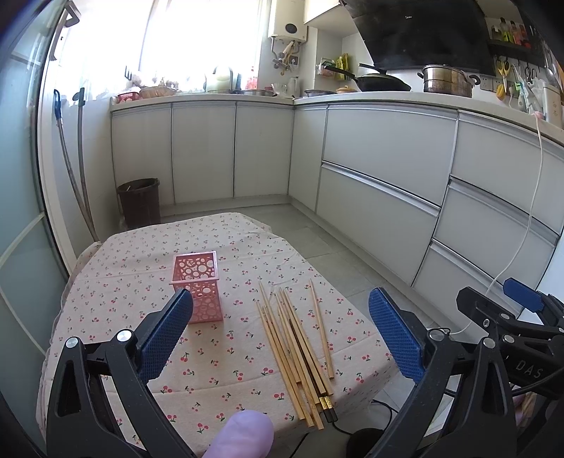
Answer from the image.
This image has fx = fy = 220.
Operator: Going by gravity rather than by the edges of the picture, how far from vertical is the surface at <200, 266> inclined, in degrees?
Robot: 8
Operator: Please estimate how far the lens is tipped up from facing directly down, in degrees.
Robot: 63
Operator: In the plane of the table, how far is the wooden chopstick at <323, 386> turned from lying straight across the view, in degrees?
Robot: 75
